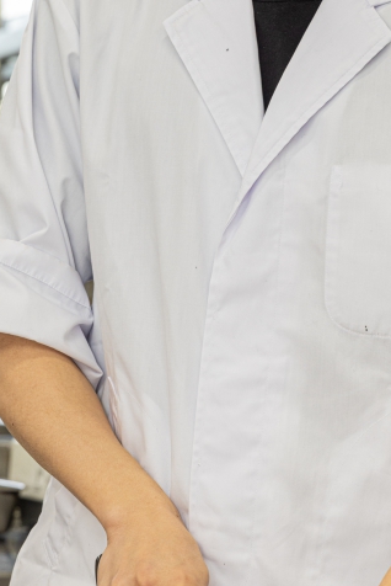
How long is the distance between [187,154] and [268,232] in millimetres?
92

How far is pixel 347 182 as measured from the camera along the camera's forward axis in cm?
114

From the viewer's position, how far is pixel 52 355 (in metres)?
1.19

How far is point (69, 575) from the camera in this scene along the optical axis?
1217mm

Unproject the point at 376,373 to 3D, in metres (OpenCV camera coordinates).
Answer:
(0.13, 0.06, 1.13)

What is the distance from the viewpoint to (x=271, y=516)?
3.75 ft

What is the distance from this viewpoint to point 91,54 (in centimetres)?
124

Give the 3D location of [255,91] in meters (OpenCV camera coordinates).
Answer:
(0.05, -0.15, 1.19)

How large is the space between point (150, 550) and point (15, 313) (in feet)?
0.72

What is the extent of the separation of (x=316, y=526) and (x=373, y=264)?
0.64ft

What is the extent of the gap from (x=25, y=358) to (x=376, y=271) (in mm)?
275

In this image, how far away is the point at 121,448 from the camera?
3.77 ft

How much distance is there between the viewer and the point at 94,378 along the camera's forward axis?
1246 mm

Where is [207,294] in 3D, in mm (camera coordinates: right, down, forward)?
(9, 1, 1166)

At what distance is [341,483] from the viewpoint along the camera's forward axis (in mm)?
1135

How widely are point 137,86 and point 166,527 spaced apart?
348mm

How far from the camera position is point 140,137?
120 centimetres

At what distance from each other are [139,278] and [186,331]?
0.19ft
